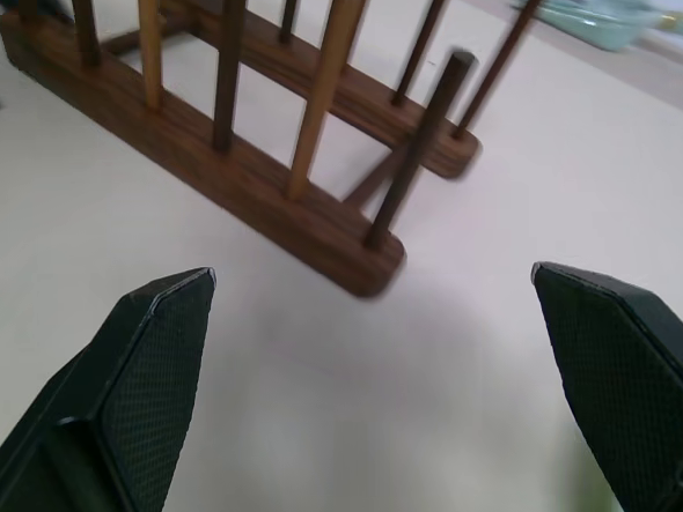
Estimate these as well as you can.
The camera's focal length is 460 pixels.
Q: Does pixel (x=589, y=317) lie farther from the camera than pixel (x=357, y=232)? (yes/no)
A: no
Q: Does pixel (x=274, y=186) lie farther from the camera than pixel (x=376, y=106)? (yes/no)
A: no
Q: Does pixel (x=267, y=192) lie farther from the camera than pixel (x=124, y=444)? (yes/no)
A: yes
